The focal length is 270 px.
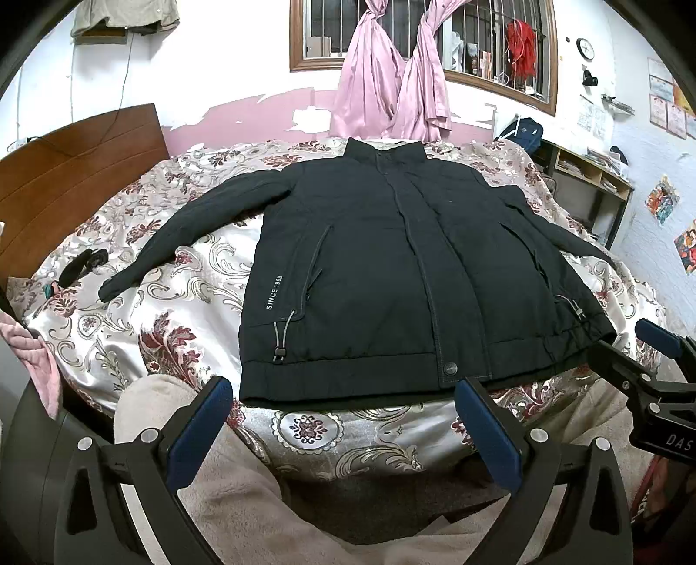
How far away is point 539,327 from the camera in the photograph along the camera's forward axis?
238 millimetres

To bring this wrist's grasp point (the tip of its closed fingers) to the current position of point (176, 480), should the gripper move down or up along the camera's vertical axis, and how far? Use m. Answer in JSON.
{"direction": "down", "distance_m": 0.019}

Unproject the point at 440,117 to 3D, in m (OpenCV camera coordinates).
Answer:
(0.560, -1.069, 1.197)

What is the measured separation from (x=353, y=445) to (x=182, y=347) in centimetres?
23.4

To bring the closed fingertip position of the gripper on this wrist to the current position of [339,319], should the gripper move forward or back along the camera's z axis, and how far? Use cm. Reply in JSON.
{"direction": "forward", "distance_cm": 14.0}

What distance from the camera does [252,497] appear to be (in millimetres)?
169

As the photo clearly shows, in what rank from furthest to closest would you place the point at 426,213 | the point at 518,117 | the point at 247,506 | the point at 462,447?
the point at 518,117 → the point at 426,213 → the point at 462,447 → the point at 247,506

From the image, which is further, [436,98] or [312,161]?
[436,98]

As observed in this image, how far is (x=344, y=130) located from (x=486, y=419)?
1.604m

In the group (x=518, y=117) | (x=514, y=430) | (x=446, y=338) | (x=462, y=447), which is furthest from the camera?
(x=518, y=117)

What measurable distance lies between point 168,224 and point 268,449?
38.8 centimetres

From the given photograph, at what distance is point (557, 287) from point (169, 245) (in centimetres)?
56.5

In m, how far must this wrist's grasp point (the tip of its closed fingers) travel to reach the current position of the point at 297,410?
0.181

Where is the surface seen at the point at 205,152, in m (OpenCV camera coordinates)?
(-0.761, -0.832, 1.169)

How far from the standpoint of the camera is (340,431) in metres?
0.287

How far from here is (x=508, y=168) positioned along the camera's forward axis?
1.058 metres

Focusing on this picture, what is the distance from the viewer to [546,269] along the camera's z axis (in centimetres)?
29.1

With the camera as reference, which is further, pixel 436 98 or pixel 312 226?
pixel 436 98

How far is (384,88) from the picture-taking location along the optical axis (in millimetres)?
1103

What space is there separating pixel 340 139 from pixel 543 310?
1.215 metres

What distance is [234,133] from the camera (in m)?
1.304

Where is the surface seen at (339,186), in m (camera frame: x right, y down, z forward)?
(-0.008, -0.210, 0.451)

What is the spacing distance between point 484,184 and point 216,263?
61.4 centimetres

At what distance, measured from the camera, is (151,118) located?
1020 millimetres

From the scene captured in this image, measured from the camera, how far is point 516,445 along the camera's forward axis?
0.061m

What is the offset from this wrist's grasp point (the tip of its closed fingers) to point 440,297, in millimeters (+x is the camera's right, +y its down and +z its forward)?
(100, -41, 131)

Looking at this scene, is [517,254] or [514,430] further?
[517,254]
